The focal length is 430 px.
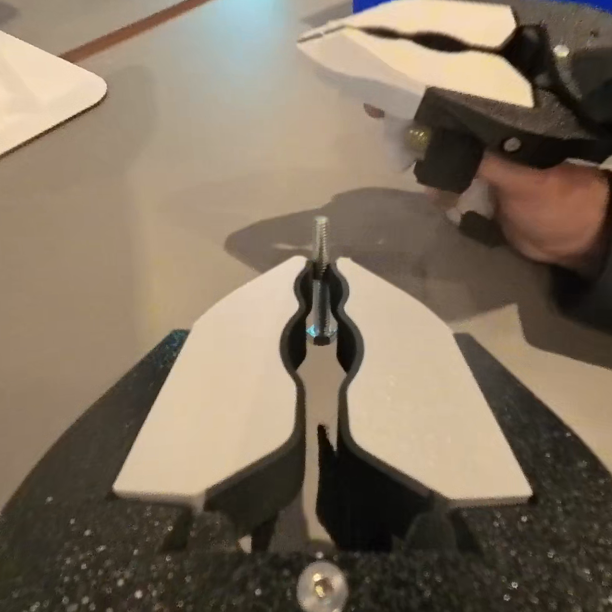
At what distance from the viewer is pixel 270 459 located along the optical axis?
69 mm

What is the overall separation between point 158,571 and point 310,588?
1.8 cm

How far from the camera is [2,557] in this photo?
0.058 m

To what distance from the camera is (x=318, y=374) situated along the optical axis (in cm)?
20.7

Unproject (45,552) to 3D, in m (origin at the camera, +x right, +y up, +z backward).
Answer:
(-0.034, -0.032, -0.059)

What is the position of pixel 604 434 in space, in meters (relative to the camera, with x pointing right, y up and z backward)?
(0.138, -0.058, -0.194)

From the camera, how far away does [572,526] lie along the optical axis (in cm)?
6.0

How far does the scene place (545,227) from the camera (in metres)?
0.209

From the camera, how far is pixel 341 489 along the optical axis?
0.178 meters

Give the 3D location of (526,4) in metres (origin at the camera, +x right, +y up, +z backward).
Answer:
(0.097, 0.132, -0.179)

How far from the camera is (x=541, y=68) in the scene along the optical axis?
0.556 ft

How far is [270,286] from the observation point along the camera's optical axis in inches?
4.40

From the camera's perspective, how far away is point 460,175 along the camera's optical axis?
0.181 meters
